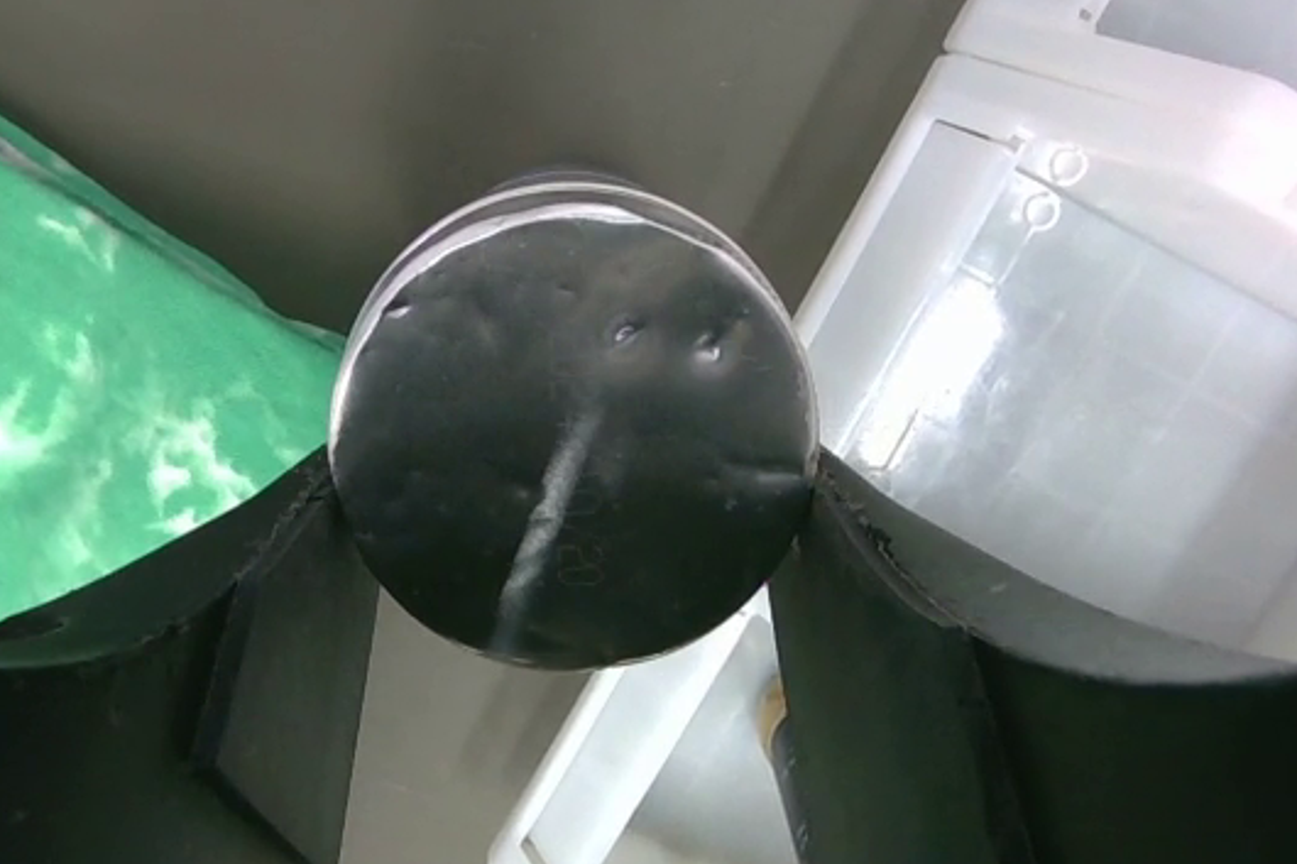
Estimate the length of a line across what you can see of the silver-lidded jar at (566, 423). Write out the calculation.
Real size: about 5.7 cm
Edge pixels: (358, 319), (791, 536)
Size in pixels = sqrt((791 - 358)^2 + (536 - 319)^2) = 484 px
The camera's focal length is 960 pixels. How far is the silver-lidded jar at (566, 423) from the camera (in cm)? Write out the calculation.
Distance from the camera = focal length * real size / size in pixels = 960 * 5.7 / 484 = 11.3 cm
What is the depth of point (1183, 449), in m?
0.26
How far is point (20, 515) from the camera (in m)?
0.24
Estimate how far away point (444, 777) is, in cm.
28.3
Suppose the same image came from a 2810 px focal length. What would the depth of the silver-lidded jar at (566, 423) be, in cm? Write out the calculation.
Distance from the camera = focal length * real size / size in pixels = 2810 * 5.7 / 484 = 33.1 cm
